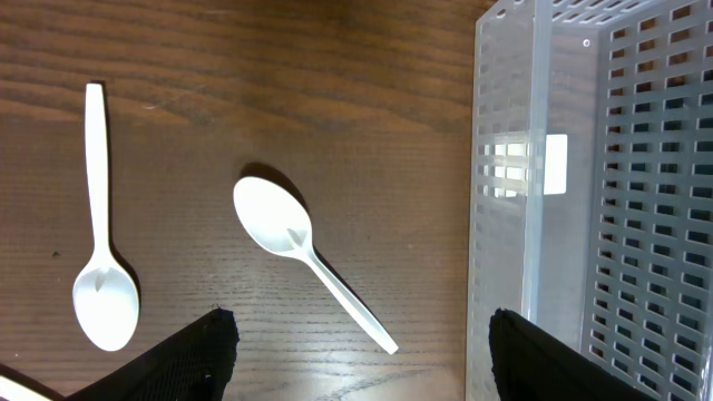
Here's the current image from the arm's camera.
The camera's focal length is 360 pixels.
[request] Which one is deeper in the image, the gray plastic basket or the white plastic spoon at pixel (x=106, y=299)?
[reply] The gray plastic basket.
